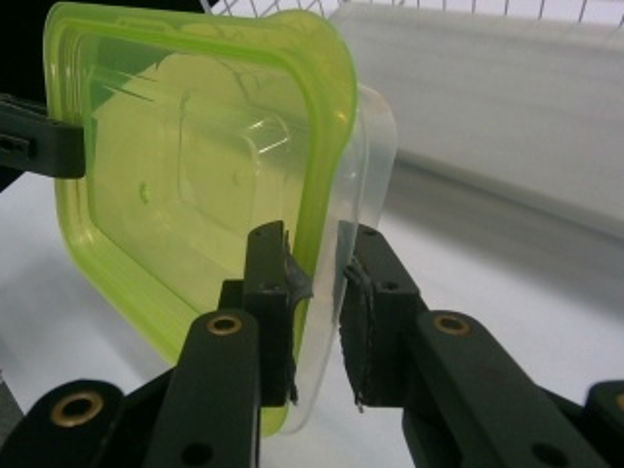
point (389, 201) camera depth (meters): 0.292
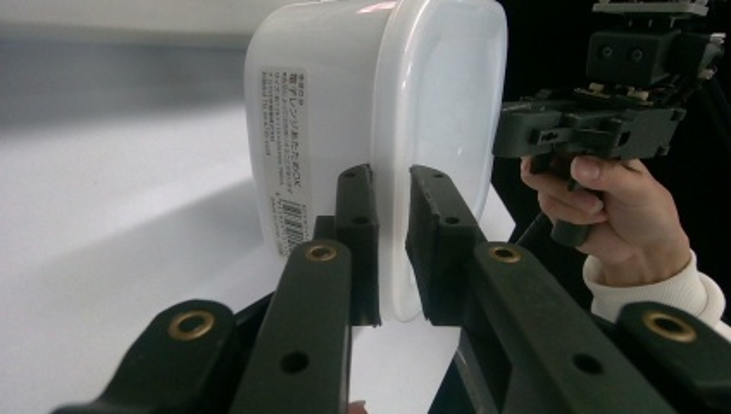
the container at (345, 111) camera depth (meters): 0.130
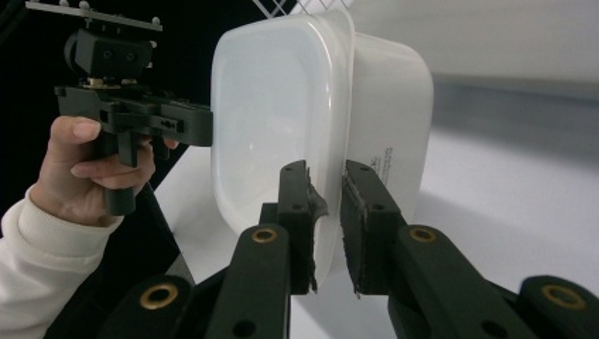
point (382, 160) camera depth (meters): 0.139
